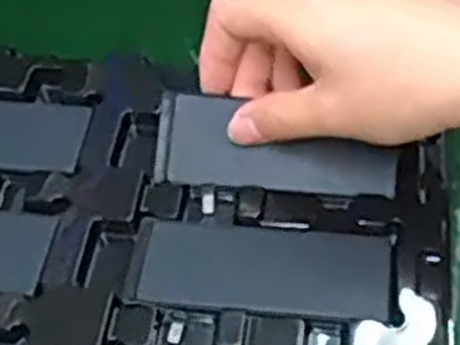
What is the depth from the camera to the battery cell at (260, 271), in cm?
34.6
